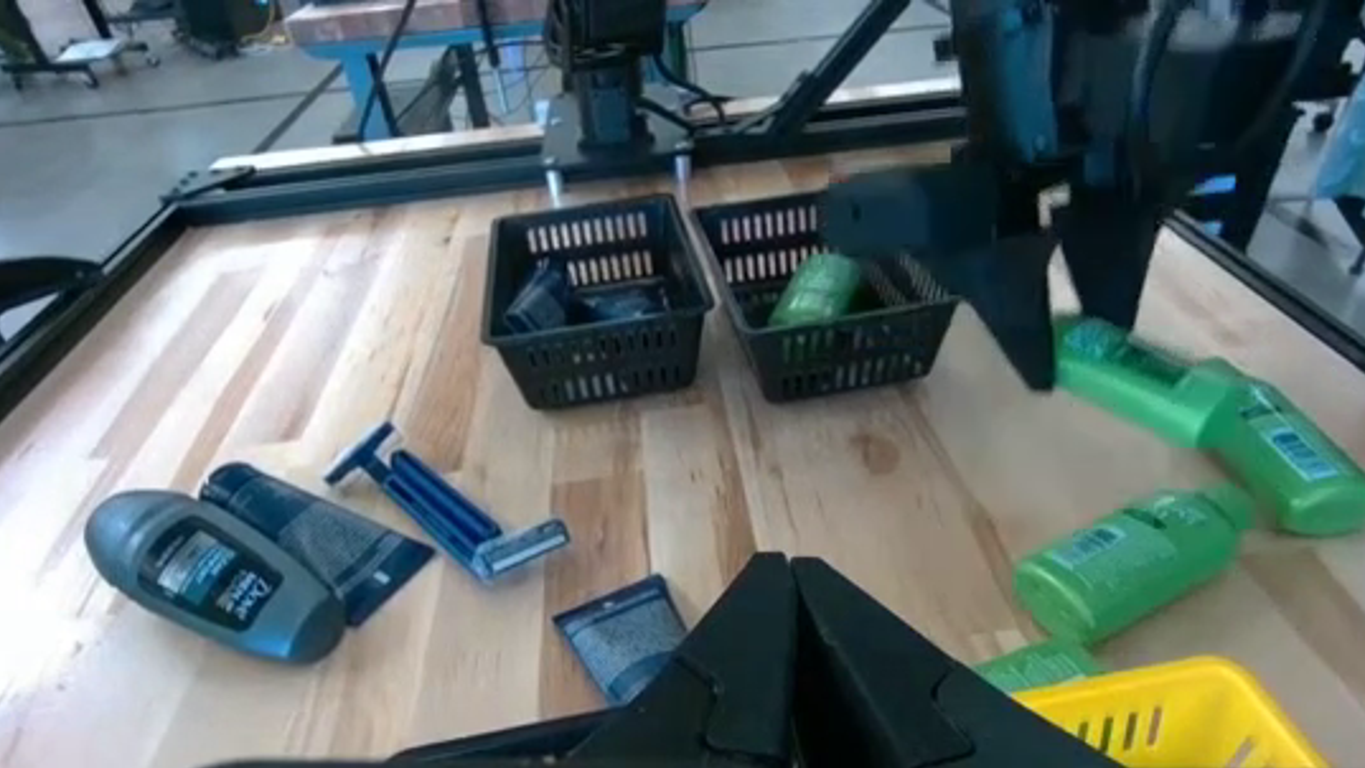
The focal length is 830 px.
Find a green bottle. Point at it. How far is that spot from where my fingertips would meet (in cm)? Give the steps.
Where the fingertips would meet: pixel (787, 608), depth ≈ 11.0 cm
Green bottle: pixel (1127, 563), depth ≈ 28.9 cm
Ahead = object depth - fingertip depth = 28.9 - 11.0 = 17.9 cm
Right of the fingertips ≈ 13.6 cm
Down from the fingertips ≈ 1.6 cm
Straight-line distance = sqrt(ahead^2 + right^2 + down^2) = sqrt(17.9^2 + 13.6^2 + 1.6^2) = 22.5 cm
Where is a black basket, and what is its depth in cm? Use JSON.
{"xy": [608, 359], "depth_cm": 40.7}
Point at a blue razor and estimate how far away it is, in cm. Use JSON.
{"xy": [494, 550], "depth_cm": 33.0}
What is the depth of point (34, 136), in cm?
407.6
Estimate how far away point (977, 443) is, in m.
0.383
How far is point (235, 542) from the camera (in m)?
0.316
